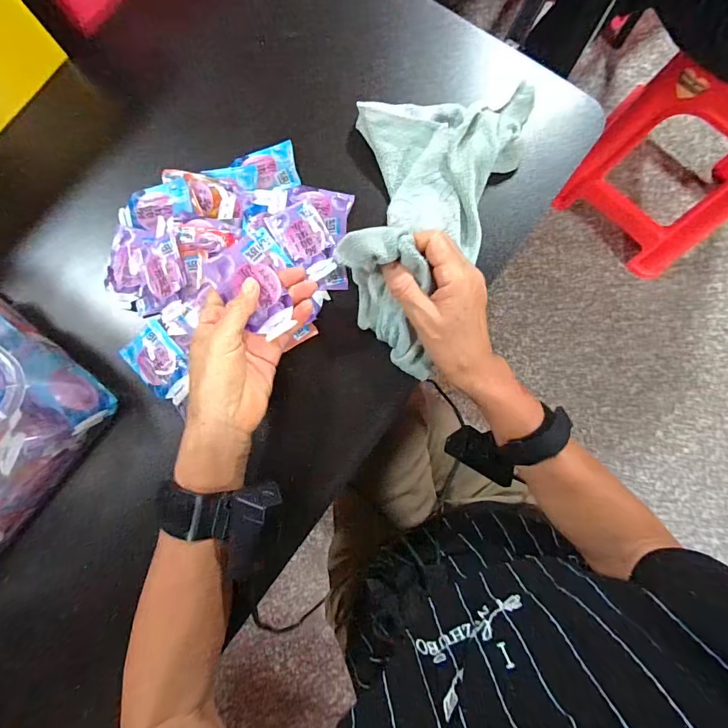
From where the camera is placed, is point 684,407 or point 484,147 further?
point 684,407

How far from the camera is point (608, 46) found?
4.000 feet

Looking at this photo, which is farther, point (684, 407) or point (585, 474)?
point (684, 407)

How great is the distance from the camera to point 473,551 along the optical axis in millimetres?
410

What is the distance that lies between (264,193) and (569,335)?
978 mm

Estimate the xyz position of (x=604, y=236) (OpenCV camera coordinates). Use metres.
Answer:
(0.684, -0.361, 1.164)

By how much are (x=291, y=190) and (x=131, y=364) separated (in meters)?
0.22

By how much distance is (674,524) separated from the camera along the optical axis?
105.4 centimetres

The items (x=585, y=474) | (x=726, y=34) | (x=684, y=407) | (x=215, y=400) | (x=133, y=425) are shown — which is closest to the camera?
(x=215, y=400)

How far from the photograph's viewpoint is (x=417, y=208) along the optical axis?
378 mm

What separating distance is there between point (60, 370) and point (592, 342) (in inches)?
46.03

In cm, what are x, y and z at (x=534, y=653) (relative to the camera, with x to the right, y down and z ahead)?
(10.3, 17.6, 24.9)

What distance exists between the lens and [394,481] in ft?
1.65

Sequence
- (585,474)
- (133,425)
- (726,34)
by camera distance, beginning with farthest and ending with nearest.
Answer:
(726,34)
(133,425)
(585,474)

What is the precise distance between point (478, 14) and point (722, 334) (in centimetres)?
119.2

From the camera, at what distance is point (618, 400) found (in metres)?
1.09

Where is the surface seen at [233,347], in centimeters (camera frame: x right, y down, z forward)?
(-9.6, -1.2, 30.2)

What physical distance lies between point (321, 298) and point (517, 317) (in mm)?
892

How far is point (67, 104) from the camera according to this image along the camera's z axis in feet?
1.48

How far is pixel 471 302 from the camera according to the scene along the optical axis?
1.070ft

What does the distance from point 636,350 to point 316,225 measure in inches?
42.01

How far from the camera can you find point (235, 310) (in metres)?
0.31

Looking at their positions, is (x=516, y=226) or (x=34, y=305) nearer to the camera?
(x=34, y=305)
